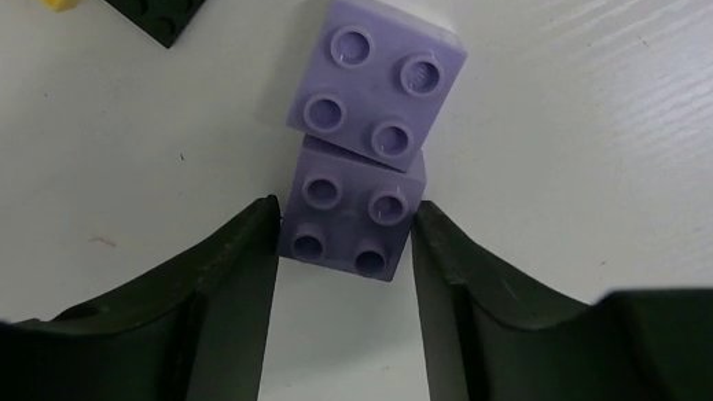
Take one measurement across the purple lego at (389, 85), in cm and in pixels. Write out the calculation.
Real size ≈ 3.0 cm
Edge pixels: (312, 55), (440, 106)
Apparent size = √((440 − 312)² + (106 − 55)²) = 138 px
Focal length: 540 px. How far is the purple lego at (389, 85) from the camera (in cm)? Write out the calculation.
Distance = focal length × real size / apparent size = 540 × 3.0 / 138 = 11.7 cm
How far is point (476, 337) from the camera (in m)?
0.069
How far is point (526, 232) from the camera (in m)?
0.154
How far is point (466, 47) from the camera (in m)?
0.134
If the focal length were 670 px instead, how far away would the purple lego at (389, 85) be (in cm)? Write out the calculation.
Distance = focal length × real size / apparent size = 670 × 3.0 / 138 = 14.6 cm
